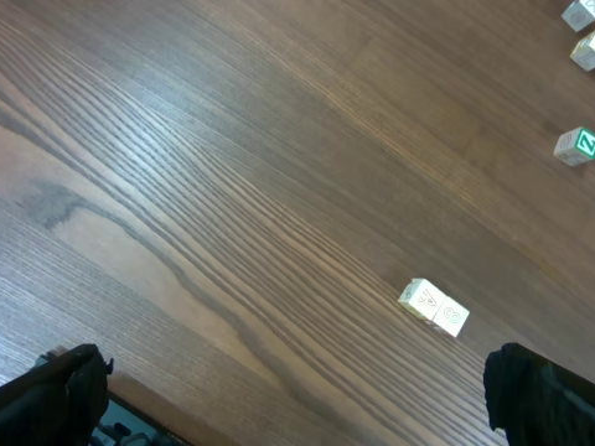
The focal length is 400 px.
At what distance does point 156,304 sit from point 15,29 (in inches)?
11.84

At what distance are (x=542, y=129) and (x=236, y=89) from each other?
0.366 meters

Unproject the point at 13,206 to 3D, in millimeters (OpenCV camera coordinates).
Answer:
(-261, -15, 368)

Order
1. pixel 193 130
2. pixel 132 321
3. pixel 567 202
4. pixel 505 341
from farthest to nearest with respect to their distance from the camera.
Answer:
pixel 567 202 → pixel 505 341 → pixel 193 130 → pixel 132 321

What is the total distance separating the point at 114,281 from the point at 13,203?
0.382 feet

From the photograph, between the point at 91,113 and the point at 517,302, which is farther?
the point at 517,302

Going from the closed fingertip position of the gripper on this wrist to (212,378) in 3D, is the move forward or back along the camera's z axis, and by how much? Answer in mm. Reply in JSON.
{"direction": "forward", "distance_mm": 282}

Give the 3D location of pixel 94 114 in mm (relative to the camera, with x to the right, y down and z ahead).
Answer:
(-197, -106, 392)

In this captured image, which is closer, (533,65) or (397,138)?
(397,138)

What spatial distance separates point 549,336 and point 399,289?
0.610 ft

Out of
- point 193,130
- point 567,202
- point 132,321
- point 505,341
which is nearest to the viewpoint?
point 132,321

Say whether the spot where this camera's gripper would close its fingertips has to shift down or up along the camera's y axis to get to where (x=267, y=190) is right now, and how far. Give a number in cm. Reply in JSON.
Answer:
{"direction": "up", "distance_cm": 6.7}

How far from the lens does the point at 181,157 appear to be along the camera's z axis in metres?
0.400

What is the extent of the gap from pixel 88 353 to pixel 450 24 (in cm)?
52.7

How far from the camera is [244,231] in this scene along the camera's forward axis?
401mm

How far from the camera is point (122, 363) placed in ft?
1.200

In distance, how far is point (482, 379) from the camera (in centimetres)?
42.2

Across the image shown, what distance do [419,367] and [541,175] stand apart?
10.58 inches

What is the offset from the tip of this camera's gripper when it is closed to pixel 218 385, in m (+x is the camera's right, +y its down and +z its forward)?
(-0.074, 0.119, 0.282)

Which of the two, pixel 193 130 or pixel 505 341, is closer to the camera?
pixel 193 130

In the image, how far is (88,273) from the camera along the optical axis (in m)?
0.371

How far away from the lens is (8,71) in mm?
384

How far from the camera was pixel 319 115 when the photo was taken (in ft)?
1.418

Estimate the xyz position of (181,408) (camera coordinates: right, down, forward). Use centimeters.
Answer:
(-10.6, 17.0, 36.9)

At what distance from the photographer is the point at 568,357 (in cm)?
44.3

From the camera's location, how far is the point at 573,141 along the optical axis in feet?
1.499

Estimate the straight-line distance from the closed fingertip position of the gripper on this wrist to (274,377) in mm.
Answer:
314
